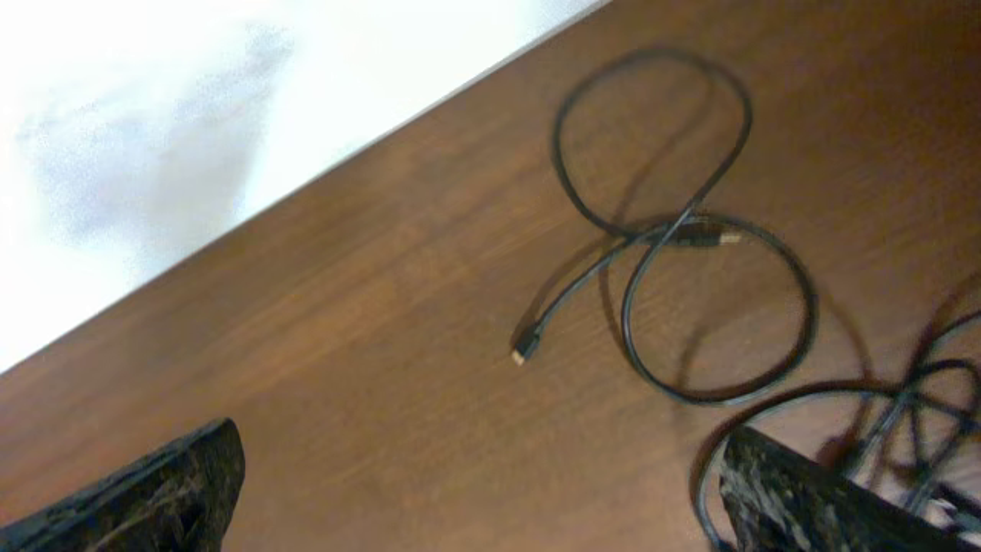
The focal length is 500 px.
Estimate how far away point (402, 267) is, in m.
0.41
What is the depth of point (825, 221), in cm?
34.3
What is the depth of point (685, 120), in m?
0.38
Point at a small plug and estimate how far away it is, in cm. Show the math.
Position in the image: (526, 344)
Opposite edges: (517, 364), (536, 324)
Span in the image = √((536 - 517)² + (364 - 324)²) = 44 px
Real span ≈ 3.3 cm
Distance from the camera = focal length · real span / span in the image = 500 · 3.3 / 44 = 37.5 cm
